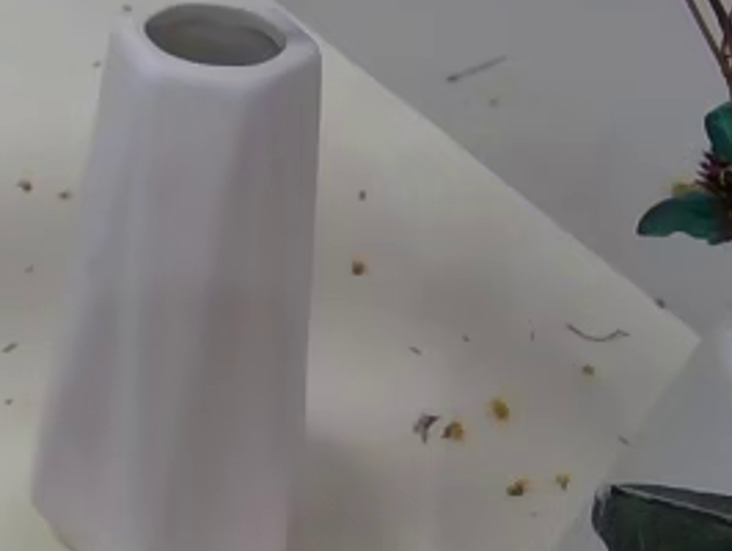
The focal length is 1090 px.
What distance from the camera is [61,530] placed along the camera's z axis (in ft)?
0.912

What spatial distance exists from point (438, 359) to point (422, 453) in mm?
49

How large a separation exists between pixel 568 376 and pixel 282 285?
0.604 feet

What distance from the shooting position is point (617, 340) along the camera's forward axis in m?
0.429

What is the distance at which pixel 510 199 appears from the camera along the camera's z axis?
1.637 ft

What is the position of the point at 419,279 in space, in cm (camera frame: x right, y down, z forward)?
(2.0, 0.2, 43.6)

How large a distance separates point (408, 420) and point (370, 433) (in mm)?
16

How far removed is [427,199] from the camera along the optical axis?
1.594 feet

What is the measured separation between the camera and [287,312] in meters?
0.252

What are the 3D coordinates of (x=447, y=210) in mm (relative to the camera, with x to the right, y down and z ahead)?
(33, -27, 481)

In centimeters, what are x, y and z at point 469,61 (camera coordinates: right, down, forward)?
(5.2, -11.1, 60.5)

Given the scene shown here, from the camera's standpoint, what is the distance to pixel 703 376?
20.2cm

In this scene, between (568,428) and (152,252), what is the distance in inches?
7.80

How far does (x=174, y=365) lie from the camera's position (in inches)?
9.44

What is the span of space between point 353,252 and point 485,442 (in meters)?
0.109

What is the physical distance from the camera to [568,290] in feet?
1.478

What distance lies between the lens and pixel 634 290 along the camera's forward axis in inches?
18.09

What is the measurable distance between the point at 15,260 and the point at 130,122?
19.7cm
